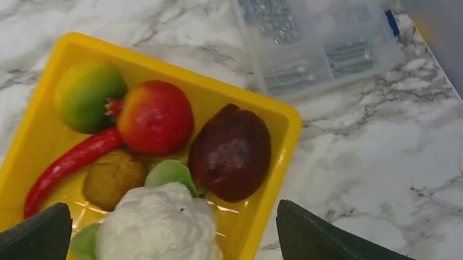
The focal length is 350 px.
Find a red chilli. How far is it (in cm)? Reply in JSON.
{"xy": [108, 140], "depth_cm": 35.0}
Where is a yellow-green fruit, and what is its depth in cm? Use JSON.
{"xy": [92, 81], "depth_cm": 32.3}
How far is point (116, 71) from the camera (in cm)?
34.1
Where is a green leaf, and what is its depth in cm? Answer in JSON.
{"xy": [167, 171], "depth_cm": 32.5}
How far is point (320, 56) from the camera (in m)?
0.372
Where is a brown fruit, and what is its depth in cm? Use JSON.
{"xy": [231, 150], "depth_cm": 30.2}
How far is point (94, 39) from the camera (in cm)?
33.6
